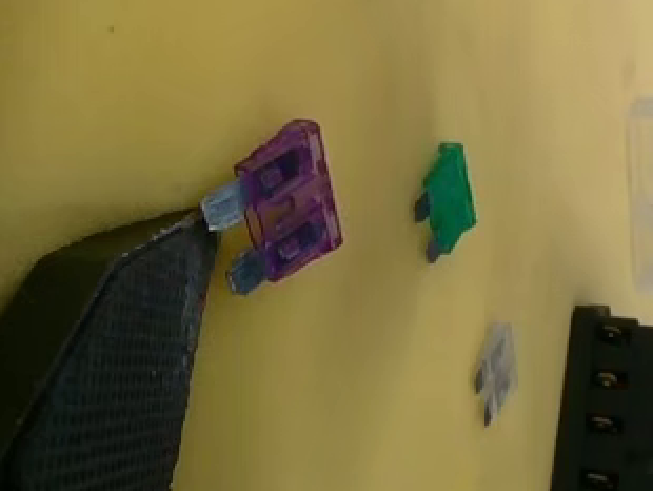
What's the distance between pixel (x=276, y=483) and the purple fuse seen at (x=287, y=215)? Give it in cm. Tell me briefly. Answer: Straight-line distance, pixel (x=276, y=483) to the purple fuse seen at (x=287, y=215): 3.6cm.
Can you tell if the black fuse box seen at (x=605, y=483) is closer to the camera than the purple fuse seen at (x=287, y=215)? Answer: no
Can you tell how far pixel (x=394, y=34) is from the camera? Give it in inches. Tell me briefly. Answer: The estimated depth of pixel (x=394, y=34) from the camera is 5.4in.
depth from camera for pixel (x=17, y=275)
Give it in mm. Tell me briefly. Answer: Pixel (x=17, y=275) is at a depth of 75mm.
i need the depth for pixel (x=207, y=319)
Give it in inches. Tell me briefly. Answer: The camera sees pixel (x=207, y=319) at a depth of 3.9in.
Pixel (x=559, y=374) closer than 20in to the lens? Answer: yes
